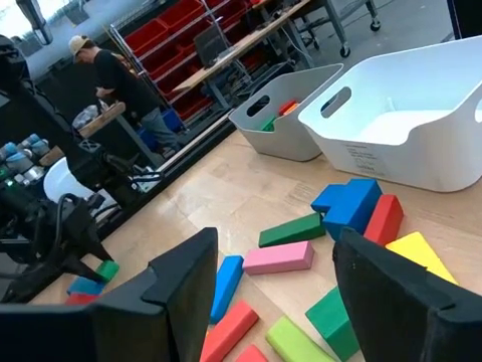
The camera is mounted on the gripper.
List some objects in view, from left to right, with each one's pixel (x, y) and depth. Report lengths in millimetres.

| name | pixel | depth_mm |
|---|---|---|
| green block | [108, 269] | 536 |
| red storage bin | [153, 33] | 3727 |
| red block | [241, 318] | 296 |
| wooden desk | [252, 39] | 3226 |
| gray plastic bin | [290, 140] | 465 |
| pink block | [298, 255] | 316 |
| green block | [308, 227] | 343 |
| green block | [329, 317] | 230 |
| blue block | [329, 196] | 342 |
| blue block | [355, 204] | 306 |
| red block | [384, 225] | 277 |

